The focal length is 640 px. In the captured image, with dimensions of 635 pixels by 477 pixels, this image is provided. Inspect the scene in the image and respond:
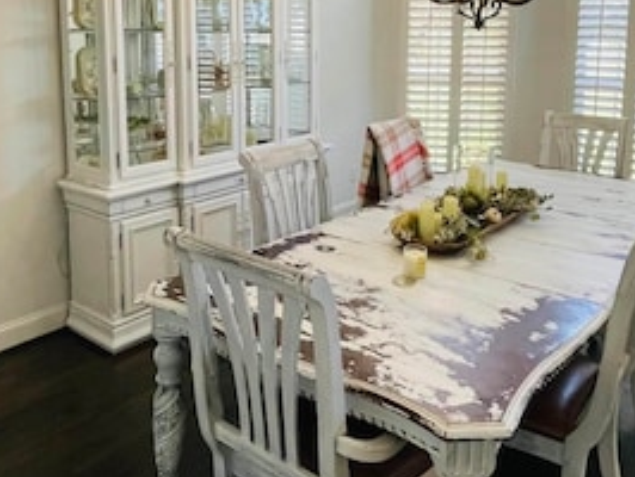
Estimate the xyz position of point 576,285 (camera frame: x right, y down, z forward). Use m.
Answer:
(0.82, 0.12, 2.12)

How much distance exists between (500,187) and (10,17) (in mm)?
2330

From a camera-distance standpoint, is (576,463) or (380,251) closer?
(576,463)

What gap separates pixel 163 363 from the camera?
80.7 inches

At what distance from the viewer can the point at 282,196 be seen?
8.78 feet

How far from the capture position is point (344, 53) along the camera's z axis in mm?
4781

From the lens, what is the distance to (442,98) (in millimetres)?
4998

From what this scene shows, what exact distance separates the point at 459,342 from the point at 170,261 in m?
1.96

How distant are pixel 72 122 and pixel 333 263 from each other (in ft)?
5.52

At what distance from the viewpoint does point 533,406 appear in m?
2.00

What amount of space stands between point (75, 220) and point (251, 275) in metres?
2.07

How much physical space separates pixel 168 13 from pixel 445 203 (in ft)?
5.60

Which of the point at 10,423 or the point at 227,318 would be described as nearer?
the point at 227,318

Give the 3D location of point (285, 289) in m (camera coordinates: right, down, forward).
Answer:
(-0.07, 0.09, 1.42)

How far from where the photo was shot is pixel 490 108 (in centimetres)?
495

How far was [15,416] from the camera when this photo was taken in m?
2.78

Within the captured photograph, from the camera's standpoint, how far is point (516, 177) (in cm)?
339

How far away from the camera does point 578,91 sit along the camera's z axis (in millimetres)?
4704

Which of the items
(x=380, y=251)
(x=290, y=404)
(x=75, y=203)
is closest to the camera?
(x=290, y=404)

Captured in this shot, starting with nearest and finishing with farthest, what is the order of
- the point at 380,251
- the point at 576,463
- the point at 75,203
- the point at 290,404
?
the point at 290,404 → the point at 576,463 → the point at 380,251 → the point at 75,203

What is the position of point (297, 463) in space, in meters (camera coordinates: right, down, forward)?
(-0.05, 0.51, 1.66)

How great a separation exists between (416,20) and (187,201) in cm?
259

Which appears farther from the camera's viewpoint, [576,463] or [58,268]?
[58,268]
